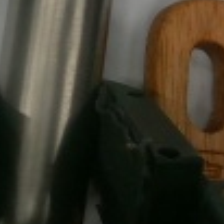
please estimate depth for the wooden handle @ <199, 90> 0.120 meters
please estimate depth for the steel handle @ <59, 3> 0.088 meters
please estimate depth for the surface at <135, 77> 0.117 meters
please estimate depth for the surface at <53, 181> 0.086 meters
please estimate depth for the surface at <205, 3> 0.114 meters
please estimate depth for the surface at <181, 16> 0.113 meters
